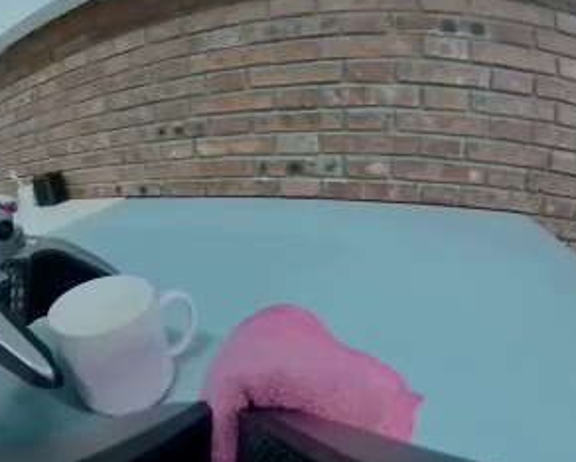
Which object has the greater depth, the brick wall at (381, 93) or the mug at (113, 340)? Answer in a sentence.
I think the brick wall.
How far does the cloth at (300, 380) sit from the brick wall at (381, 93)? Answer in a sentence.
The distance is about 71.2 cm.
the depth at the cloth at (300, 380)? Tell me briefly.
9.4 cm or so.
From this vantage point, how far off is the spot at pixel (210, 303)? Tell me briefly.
Maybe 33.8 cm.
what is distance of the spot at pixel (290, 85) to the camera
Answer in a sentence.
The spot at pixel (290, 85) sits about 69.9 cm away.
Tell which is farther away: the spot at pixel (20, 180) or the spot at pixel (334, 295). Answer in a sentence.
It's the spot at pixel (20, 180).
How far away does the spot at pixel (6, 149) sit from the point where this was shot? Tell me briefly.
Around 92.1 cm.
Distance of the spot at pixel (164, 10) from the lens? Tell me briefly.
67.1 cm from the camera.
